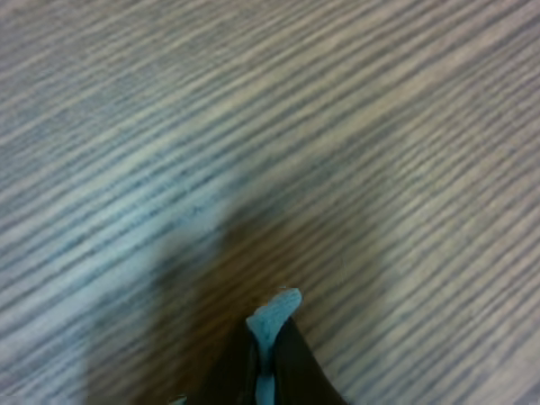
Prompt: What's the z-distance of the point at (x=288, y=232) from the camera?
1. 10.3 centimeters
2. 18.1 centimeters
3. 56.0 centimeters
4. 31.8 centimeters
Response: 1. 10.3 centimeters

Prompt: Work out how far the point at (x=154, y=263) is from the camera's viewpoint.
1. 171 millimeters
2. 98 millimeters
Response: 2. 98 millimeters

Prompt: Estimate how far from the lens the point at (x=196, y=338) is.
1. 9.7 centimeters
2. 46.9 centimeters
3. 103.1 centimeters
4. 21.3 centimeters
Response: 1. 9.7 centimeters

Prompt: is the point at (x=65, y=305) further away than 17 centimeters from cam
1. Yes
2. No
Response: 2. No

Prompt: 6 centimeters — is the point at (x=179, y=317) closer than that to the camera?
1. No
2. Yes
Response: 1. No

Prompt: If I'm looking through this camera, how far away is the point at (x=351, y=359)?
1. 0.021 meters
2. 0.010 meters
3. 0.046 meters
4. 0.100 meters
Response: 4. 0.100 meters

